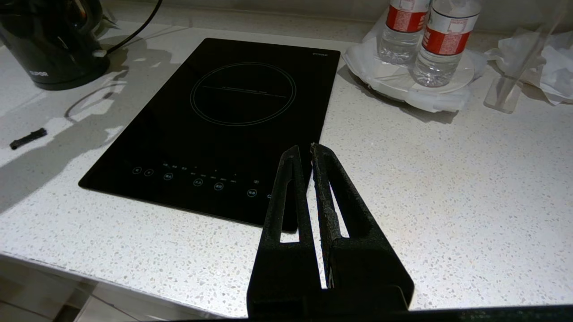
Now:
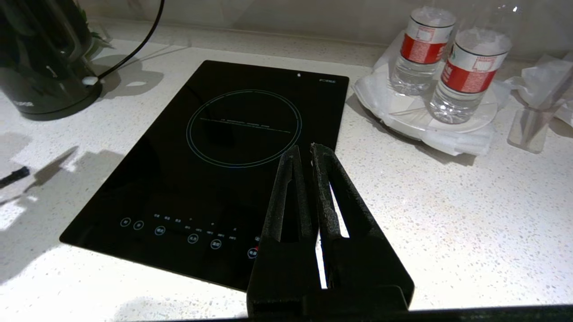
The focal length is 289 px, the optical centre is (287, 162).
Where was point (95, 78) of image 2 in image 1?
[104, 52]
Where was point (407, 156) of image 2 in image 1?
[391, 116]
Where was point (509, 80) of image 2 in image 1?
[488, 52]
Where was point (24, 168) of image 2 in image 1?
[41, 129]
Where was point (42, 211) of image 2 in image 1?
[61, 163]
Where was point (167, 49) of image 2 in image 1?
[169, 29]
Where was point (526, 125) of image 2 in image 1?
[501, 90]
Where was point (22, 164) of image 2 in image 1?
[39, 126]
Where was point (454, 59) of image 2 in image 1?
[431, 23]
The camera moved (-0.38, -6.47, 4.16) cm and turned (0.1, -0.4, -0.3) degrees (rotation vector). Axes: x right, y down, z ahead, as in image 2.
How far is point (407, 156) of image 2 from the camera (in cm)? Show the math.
Same point in image 1: (391, 116)
Lens distortion: small
With the camera's turn undone = (391, 116) rotated by (-0.1, 0.4, 0.3) degrees = (393, 117)
Parallax in y = 117 - 156 = -39 px
Pixels from centre = 117 - 162 = -45 px
Depth = (focal length * move down - pixels from centre * move ahead) / parallax = (289 * (-6.47) - (-45) * 4.16) / (-39) = (-1869.83 - (-187.2)) / (-39) = -1682.63 / (-39) = 43.1 cm
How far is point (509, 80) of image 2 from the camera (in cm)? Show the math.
Same point in image 1: (488, 52)
Lens distortion: small
With the camera's turn undone = (488, 52) rotated by (-0.1, 0.4, 0.3) degrees = (491, 53)
Parallax in y = 53 - 80 = -27 px
Pixels from centre = 53 - 162 = -109 px
Depth = (focal length * move down - pixels from centre * move ahead) / parallax = (289 * (-6.47) - (-109) * 4.16) / (-27) = (-1869.83 - (-453.44)) / (-27) = -1416.39 / (-27) = 52.5 cm
